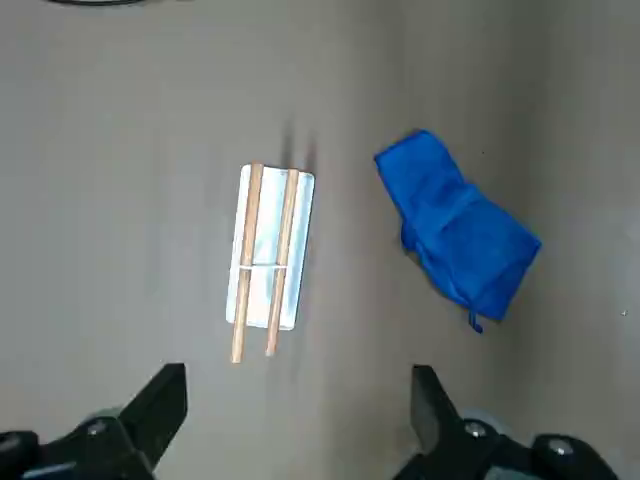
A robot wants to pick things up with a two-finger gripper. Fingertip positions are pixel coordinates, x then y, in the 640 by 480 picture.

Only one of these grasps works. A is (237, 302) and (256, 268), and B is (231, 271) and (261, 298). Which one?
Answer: B

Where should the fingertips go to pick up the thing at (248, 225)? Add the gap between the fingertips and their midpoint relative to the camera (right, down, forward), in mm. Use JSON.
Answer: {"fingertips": [[232, 258], [263, 262]], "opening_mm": 40, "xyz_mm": [-94, 19, 495]}

